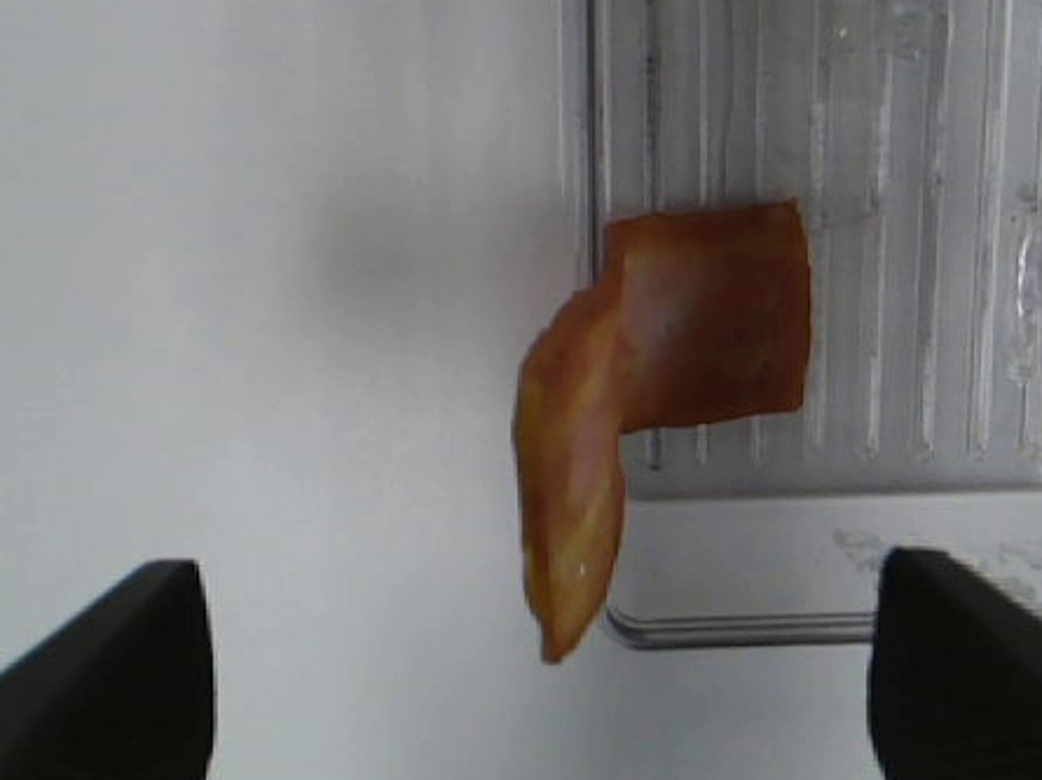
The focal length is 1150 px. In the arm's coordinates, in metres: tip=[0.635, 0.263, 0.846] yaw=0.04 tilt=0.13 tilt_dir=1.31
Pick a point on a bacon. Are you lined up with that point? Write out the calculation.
Bacon: at (647, 373)
Where the gripper would land: (528, 547)
Error right in the image ≈ 0.027 m
Error up in the image ≈ -0.002 m
Image right, in the arm's axes = (cos(yaw), sin(yaw)) = (cos(0.04), sin(0.04)) = (0.999, 0.040)
Image up, in the arm's axes = (-sin(yaw), cos(yaw)) = (-0.040, 0.999)
Move = error right × image right + error up × image up = 0.027 × (0.999, 0.040) + (-0.002) × (-0.040, 0.999) = (0.027, -0.001) m
New position = tip + move = (0.635, 0.263) + (0.027, -0.001) = (0.662, 0.262) m
Distance to move = √(0.027² + (-0.001)²) = 0.027 m
Lined up (within 0.02 m)? 0.027 ≥ 0.02, so no
